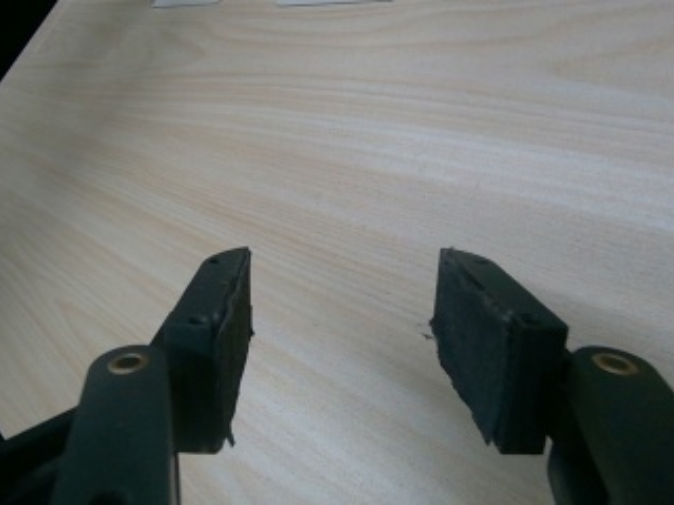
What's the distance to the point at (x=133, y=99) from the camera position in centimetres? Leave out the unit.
29.3
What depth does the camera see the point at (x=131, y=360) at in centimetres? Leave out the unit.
6.9
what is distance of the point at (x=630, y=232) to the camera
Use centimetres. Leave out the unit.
13.7
